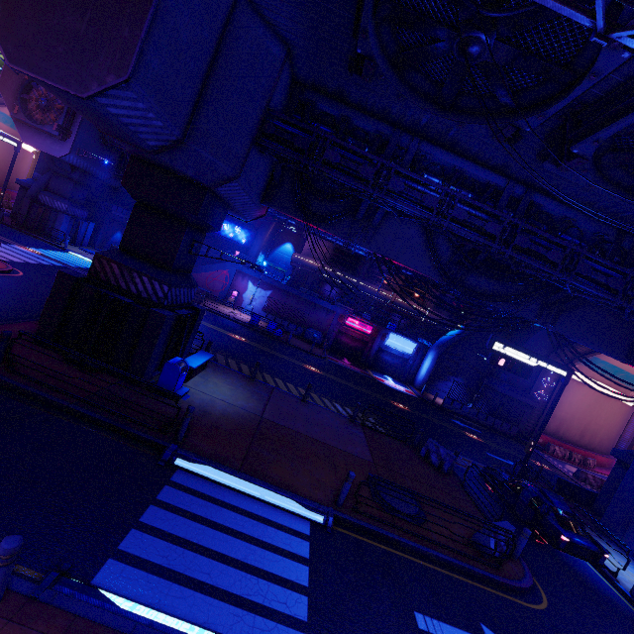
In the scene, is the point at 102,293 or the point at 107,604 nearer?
the point at 107,604

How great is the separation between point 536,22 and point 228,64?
8.11 m

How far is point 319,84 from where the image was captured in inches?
471

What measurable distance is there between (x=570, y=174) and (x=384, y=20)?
21.8 ft

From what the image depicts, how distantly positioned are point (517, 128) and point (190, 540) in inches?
489

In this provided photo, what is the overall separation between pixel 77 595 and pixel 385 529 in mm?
7428

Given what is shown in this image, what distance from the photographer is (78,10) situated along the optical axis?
21.7 ft

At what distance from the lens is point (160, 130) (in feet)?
28.9

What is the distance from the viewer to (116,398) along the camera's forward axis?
9.90 metres

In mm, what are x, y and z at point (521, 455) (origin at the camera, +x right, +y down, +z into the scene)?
(16657, 11253, 25812)

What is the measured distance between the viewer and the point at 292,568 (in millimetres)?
6934

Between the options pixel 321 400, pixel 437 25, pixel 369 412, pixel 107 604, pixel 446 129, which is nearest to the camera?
pixel 107 604

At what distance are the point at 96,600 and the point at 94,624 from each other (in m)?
0.32

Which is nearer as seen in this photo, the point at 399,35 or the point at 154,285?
the point at 399,35

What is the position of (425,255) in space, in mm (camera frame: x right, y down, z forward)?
(5224, -2982, 15266)

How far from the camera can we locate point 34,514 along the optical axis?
578 centimetres

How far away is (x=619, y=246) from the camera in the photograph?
1286 centimetres

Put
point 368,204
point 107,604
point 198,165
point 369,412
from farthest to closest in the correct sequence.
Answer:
point 369,412, point 368,204, point 198,165, point 107,604

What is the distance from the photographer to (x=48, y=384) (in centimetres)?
903

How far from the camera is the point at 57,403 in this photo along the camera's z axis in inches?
340

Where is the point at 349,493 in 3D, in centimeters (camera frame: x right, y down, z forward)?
(103, 567, 1016)

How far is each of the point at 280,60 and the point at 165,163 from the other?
5.21m

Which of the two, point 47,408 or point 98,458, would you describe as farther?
point 47,408
